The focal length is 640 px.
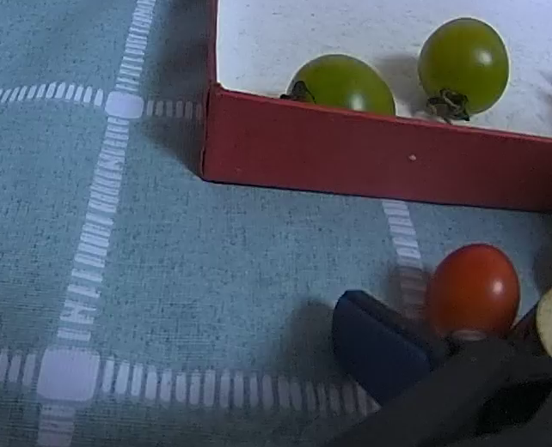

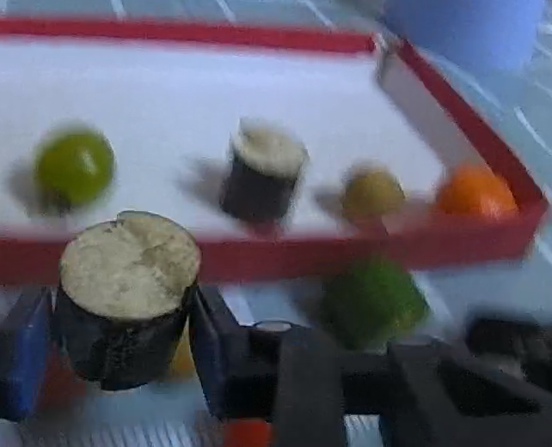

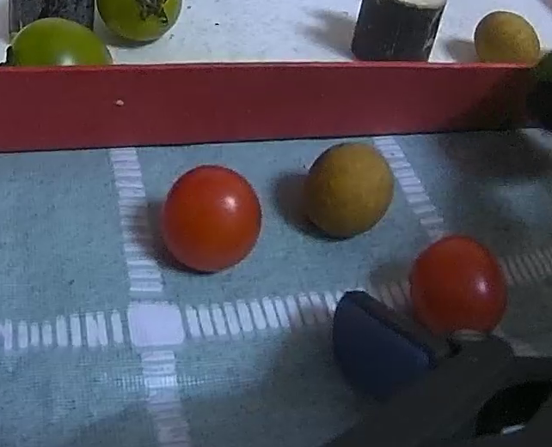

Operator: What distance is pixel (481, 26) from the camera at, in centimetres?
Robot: Roughly 26.2 cm
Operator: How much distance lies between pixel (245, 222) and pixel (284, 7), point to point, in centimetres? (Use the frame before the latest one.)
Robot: Roughly 32.6 cm
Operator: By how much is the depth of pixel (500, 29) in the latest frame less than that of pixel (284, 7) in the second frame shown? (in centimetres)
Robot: 29.5 cm
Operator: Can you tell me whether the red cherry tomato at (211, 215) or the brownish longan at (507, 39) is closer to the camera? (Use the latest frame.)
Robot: The red cherry tomato
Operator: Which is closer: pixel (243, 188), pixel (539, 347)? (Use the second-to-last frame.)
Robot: Pixel (539, 347)
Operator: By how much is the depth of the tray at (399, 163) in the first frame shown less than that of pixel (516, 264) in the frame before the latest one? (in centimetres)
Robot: 12.4 cm
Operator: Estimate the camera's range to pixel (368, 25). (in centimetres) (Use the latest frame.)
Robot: Roughly 24.4 cm
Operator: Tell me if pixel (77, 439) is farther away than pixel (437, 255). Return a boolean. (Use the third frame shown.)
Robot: False
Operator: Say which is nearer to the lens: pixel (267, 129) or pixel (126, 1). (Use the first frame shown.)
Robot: Pixel (267, 129)
